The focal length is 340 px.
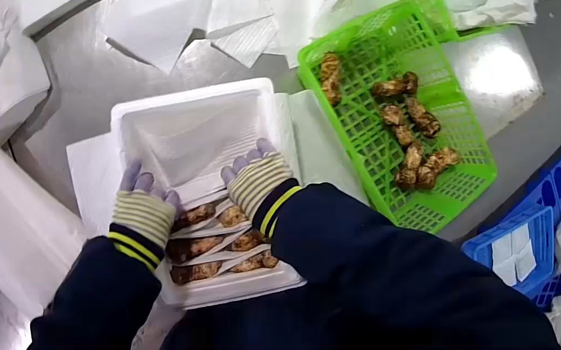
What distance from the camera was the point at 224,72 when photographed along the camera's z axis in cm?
52.2

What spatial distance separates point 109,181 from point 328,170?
36.5 cm

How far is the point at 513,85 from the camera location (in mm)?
903

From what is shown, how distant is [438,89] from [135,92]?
510 millimetres

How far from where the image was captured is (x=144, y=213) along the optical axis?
39.6 centimetres

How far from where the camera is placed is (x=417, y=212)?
1.803ft

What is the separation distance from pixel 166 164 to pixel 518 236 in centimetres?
157.2

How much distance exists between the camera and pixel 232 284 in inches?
18.89

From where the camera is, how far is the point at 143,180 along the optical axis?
433 mm

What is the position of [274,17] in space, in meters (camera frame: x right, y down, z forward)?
(-0.017, -0.255, 0.507)

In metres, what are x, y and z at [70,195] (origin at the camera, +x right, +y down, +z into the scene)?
(-0.362, 0.041, 0.492)

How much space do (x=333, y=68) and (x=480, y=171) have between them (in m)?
0.318

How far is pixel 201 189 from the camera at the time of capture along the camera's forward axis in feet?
1.609

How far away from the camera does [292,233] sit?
378mm

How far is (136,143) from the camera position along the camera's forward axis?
0.449 m

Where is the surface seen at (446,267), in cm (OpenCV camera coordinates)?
(16.3, 9.7, 30.2)

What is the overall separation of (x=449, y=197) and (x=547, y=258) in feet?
4.572
